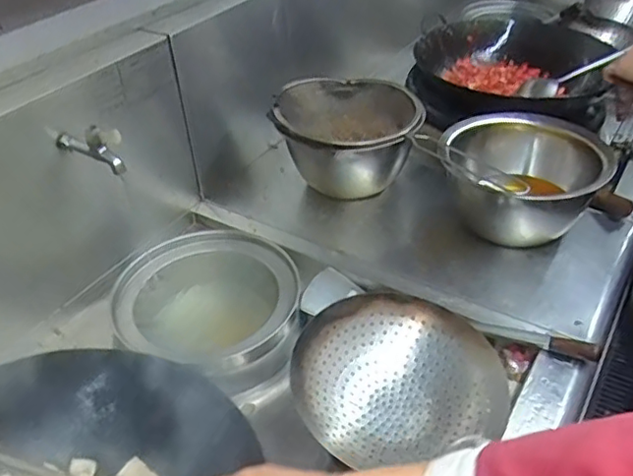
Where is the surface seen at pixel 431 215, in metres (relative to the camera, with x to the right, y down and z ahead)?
(0.240, -0.046, 1.251)

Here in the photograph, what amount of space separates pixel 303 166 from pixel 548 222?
47.6 cm

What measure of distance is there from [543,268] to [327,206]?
0.436 m

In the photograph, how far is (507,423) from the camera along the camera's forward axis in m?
0.817

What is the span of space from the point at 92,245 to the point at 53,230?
0.079 meters

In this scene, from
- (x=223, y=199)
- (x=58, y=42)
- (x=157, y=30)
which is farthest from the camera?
(x=223, y=199)

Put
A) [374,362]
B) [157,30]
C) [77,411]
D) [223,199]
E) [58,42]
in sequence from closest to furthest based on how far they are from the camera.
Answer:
[77,411]
[374,362]
[58,42]
[157,30]
[223,199]

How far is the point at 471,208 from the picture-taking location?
107.1cm

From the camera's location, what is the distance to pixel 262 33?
157.1 centimetres

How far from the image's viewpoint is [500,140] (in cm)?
118.3

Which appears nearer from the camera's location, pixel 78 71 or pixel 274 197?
pixel 78 71

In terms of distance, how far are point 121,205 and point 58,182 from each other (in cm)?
12.3

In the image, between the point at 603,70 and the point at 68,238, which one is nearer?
the point at 68,238

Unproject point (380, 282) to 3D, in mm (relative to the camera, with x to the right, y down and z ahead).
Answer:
(114, 79, 1064)

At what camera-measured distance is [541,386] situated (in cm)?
87.3

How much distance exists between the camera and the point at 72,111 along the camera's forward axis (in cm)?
109.8

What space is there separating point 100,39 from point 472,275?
77.8 cm

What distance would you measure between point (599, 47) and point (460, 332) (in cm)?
106.8

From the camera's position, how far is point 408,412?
888 millimetres

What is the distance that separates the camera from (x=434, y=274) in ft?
3.532

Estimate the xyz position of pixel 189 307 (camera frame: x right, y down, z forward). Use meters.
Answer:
(-0.211, 0.115, 0.997)

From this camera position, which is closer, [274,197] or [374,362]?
[374,362]

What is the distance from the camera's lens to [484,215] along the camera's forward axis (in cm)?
107.3
